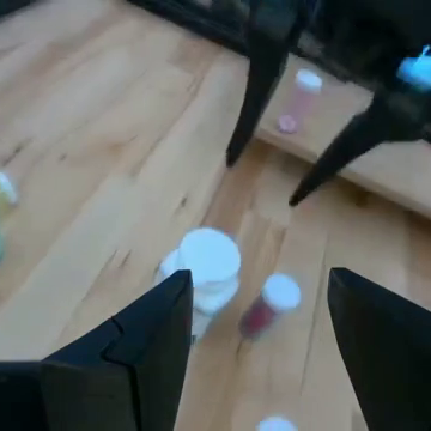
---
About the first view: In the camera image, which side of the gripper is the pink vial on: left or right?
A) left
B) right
B) right
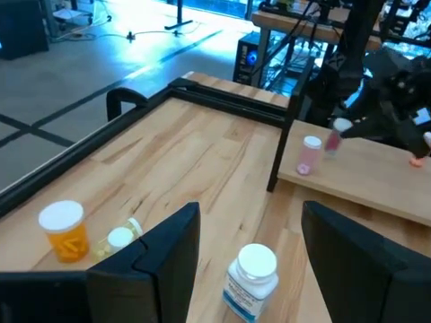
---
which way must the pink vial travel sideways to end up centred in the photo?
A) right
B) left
B) left
